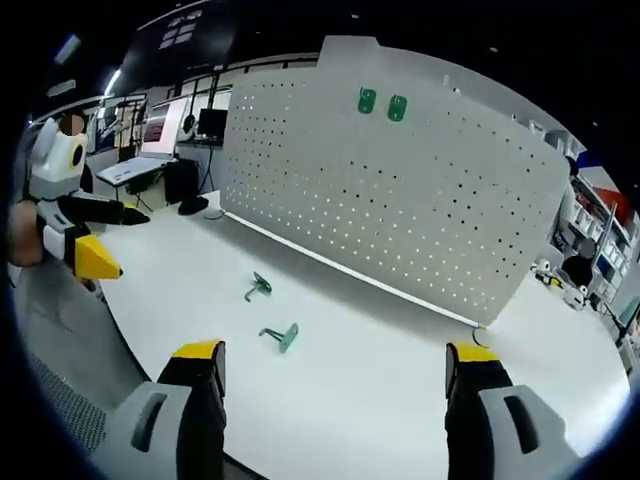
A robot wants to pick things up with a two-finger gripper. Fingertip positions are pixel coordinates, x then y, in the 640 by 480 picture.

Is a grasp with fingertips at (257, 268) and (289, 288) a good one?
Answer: No

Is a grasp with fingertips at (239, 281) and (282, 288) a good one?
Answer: No

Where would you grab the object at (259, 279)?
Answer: [[246, 274], [277, 297]]

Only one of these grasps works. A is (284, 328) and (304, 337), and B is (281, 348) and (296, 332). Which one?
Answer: A

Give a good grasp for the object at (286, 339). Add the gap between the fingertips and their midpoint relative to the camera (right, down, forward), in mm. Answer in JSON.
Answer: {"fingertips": [[278, 334], [300, 346]], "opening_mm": 33, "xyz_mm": [-56, 123, 250]}

